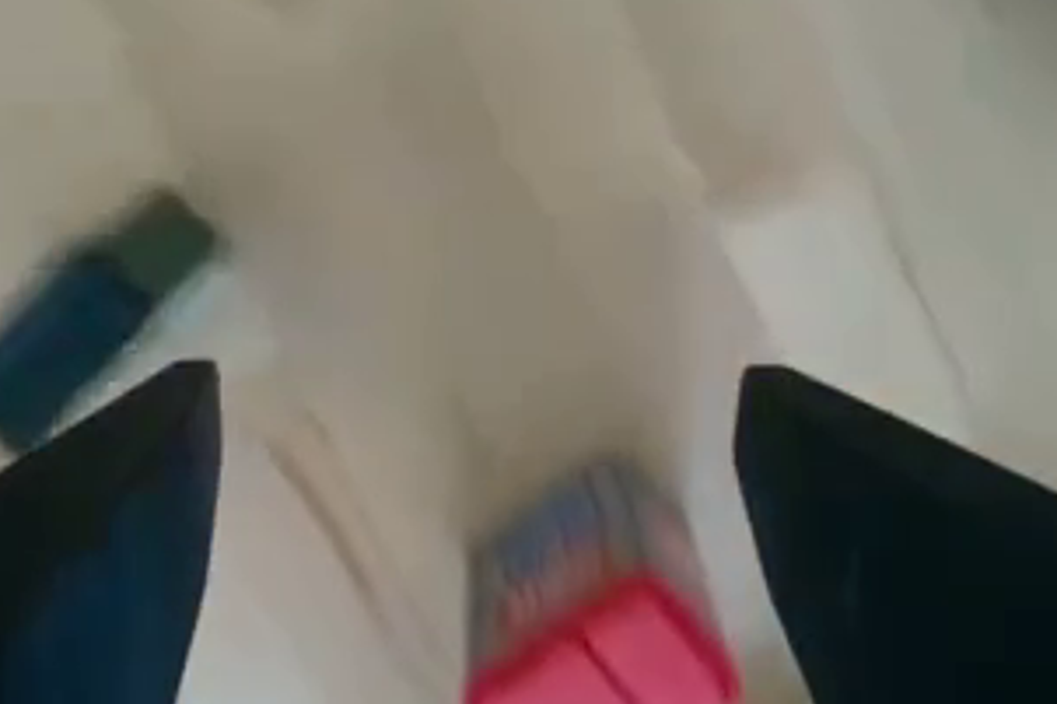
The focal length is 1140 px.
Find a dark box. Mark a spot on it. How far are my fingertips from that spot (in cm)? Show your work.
Where the fingertips would meet: at (497, 417), depth ≈ 10.9 cm
Dark box: at (82, 313), depth ≈ 28.3 cm
Forward = object depth - fingertip depth = 28.3 - 10.9 = 17.4 cm
Right of the fingertips ≈ -8.6 cm
Down from the fingertips ≈ 0.4 cm
Distance = sqrt(forward^2 + right^2 + down^2) = sqrt(17.4^2 + (-8.6)^2 + 0.4^2) = 19.4 cm
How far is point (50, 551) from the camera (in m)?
0.07
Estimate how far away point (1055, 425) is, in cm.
34.9
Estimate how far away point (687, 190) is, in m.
0.34
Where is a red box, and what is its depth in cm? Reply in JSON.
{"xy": [600, 684], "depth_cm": 29.2}
